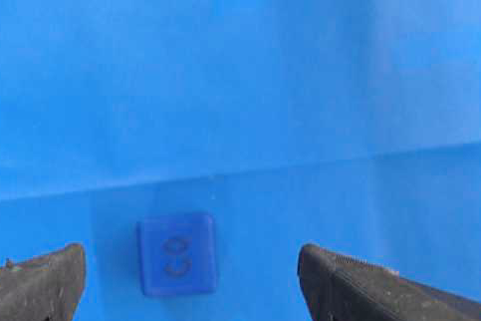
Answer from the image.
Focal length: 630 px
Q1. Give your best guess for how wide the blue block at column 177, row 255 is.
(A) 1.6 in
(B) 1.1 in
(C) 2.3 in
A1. (A) 1.6 in

